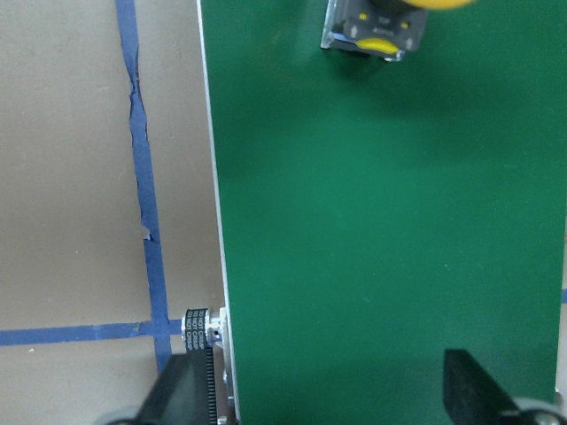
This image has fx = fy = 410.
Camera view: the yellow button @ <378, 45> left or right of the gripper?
Right.

